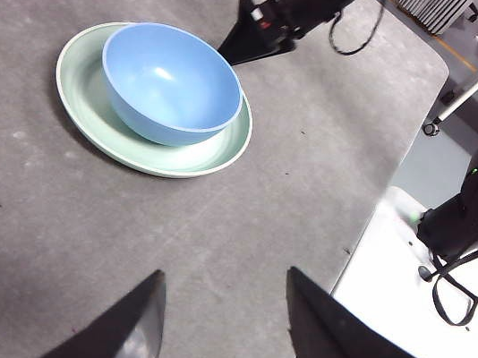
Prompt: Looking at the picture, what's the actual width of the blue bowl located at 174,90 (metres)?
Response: I'd say 0.131 metres.

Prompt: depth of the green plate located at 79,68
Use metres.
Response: Roughly 0.399 metres from the viewpoint.

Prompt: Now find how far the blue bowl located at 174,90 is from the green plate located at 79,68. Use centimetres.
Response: Close to 9.9 centimetres.

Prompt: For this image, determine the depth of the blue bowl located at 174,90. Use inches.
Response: Roughly 17.6 inches from the viewpoint.

